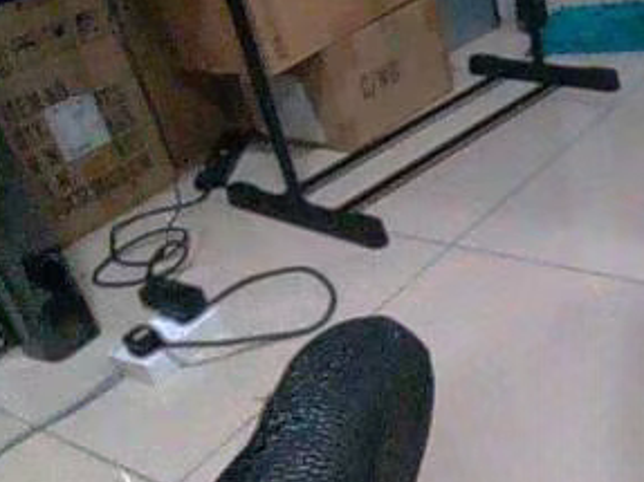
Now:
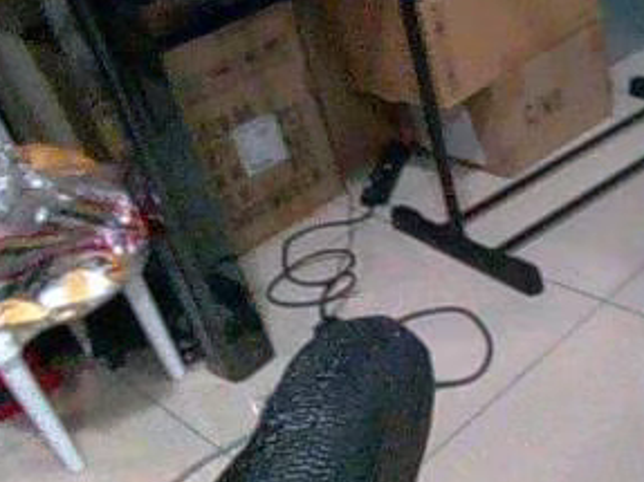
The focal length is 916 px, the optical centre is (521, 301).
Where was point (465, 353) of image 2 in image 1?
[307, 305]
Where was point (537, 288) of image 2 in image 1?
[381, 241]
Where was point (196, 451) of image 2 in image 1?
[8, 435]
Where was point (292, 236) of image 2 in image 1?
[121, 223]
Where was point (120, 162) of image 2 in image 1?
out of view
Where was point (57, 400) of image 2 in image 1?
out of view
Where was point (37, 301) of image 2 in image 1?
out of view
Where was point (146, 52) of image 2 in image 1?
out of view
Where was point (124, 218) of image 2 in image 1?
out of view
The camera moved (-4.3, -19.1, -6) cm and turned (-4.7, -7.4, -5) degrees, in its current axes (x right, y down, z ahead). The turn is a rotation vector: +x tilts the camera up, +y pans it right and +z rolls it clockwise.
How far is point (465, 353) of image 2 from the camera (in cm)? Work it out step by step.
In image 1: (307, 305)
Lens distortion: small
With the camera's turn undone = (307, 305) rotated by (4.7, 7.4, 5) degrees = (432, 217)
Parallax in y = 217 - 353 = -136 px
Pixels from centre = 217 - 301 = -84 px
Depth = (focal length * move down - pixels from centre * move ahead) / parallax = (916 * (-19.1) - (-84) * (-6)) / (-136) = (-17495.6 - 504) / (-136) = -17999.6 / (-136) = 132.3 cm
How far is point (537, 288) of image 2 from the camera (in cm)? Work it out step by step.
In image 1: (381, 241)
Lens distortion: small
With the camera's turn undone = (381, 241) rotated by (4.7, 7.4, 5) degrees = (509, 159)
Parallax in y = 159 - 288 = -129 px
Pixels from centre = 159 - 301 = -142 px
Depth = (focal length * move down - pixels from centre * move ahead) / parallax = (916 * (-19.1) - (-142) * (-6)) / (-129) = (-17495.6 - 852) / (-129) = -18347.6 / (-129) = 142.2 cm
